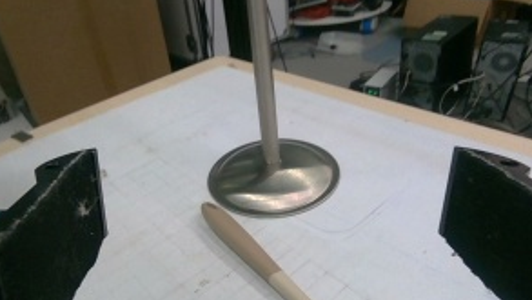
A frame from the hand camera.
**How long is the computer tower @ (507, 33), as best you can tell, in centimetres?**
41.7 cm

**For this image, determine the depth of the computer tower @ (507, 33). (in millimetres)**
1565 mm

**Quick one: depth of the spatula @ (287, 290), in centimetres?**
30.6 cm

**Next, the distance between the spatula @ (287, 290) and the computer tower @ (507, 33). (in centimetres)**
174.7 cm

